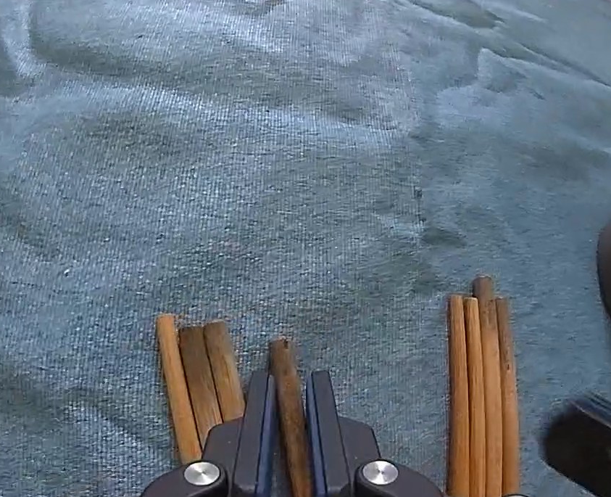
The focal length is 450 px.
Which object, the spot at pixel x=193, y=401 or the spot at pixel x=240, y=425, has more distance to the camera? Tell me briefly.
It would be the spot at pixel x=193, y=401.
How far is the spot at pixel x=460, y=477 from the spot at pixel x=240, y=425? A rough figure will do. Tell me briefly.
About 0.08 m, straight-line.
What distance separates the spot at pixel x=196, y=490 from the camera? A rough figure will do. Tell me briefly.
I'd estimate 0.07 m.
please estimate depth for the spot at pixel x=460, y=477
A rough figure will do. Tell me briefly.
Approximately 0.13 m.
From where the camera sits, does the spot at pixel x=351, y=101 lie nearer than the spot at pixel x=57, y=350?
nope
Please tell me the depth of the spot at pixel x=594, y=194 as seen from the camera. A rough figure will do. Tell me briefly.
Looks like 0.21 m.
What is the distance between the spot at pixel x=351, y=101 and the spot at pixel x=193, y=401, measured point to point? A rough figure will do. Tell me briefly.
Roughly 0.13 m.
